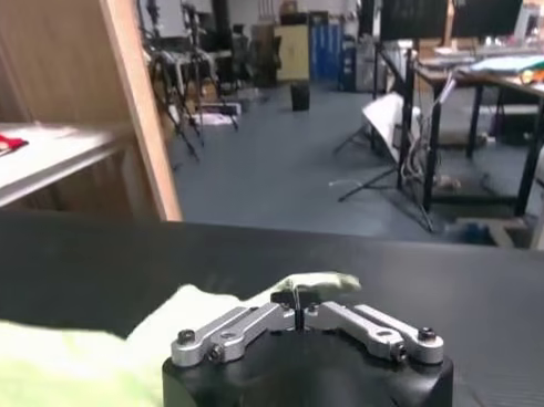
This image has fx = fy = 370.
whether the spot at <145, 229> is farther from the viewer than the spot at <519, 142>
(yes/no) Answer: no
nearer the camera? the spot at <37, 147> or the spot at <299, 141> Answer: the spot at <37, 147>
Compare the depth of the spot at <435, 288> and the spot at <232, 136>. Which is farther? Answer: the spot at <232, 136>
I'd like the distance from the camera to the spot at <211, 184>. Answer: approximately 9.2 feet
